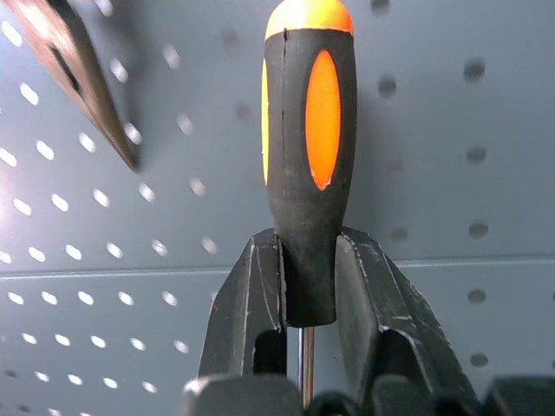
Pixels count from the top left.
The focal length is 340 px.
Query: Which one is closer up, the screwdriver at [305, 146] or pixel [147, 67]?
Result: screwdriver at [305, 146]
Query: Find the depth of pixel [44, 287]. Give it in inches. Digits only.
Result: 6.3
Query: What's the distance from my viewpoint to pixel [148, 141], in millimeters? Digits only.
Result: 128
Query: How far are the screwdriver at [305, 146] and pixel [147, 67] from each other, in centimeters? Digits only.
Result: 7.5
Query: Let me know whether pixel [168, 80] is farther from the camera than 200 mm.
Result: no
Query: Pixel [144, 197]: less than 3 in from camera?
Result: no
